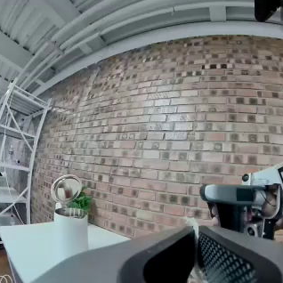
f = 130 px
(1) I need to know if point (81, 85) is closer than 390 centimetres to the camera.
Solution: Yes.
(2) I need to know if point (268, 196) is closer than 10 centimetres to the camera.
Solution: No.
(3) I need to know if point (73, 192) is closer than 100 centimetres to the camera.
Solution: Yes.
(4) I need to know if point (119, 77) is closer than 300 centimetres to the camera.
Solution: Yes.
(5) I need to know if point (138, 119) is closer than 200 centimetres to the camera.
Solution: Yes.
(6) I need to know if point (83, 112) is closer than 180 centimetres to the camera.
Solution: Yes.
